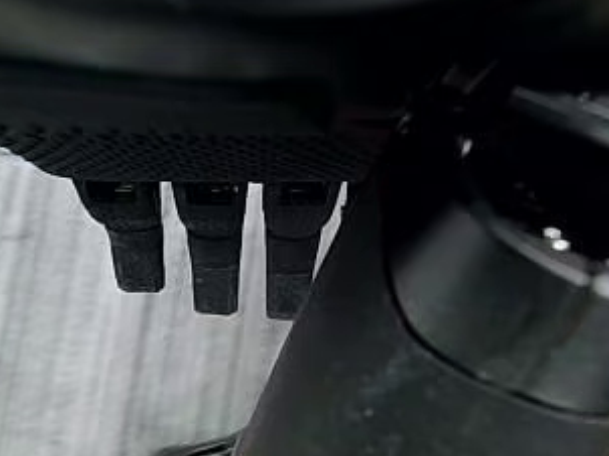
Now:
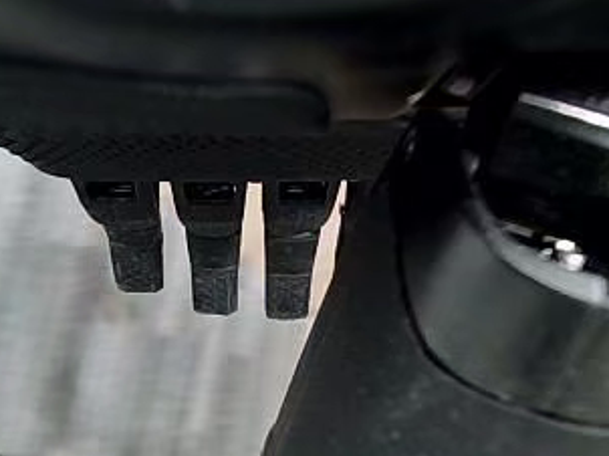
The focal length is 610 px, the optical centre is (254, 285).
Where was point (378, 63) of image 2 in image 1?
on the gripper
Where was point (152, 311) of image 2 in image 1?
hidden
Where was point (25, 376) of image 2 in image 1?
hidden
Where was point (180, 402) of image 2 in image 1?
hidden
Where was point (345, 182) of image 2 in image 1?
on the gripper
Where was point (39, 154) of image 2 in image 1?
on the gripper
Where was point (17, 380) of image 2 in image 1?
hidden
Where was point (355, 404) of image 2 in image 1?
on the gripper
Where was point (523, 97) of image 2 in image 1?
on the gripper
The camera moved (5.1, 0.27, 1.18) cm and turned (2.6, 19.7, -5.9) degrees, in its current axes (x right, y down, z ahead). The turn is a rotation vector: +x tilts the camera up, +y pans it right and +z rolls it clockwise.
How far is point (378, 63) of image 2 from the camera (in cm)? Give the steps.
Same point in image 1: it moves with the camera, so can't triangulate
Depth ≈ 5.6 cm
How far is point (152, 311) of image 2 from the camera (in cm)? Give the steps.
Same point in image 1: hidden, so can't triangulate
Depth ≈ 68.4 cm
